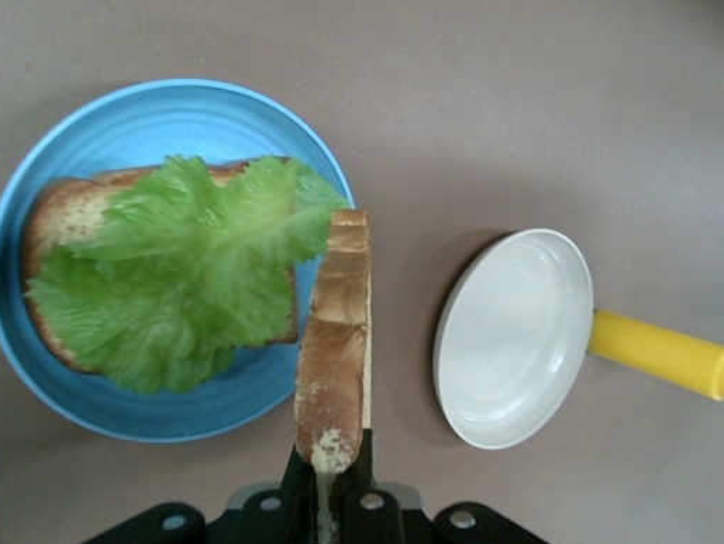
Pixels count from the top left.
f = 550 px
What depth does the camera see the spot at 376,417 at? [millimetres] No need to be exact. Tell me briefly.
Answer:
About 432 mm from the camera.
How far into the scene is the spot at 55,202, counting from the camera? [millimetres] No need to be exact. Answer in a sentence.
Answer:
It's 255 mm away.
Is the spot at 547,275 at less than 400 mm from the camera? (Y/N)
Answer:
N
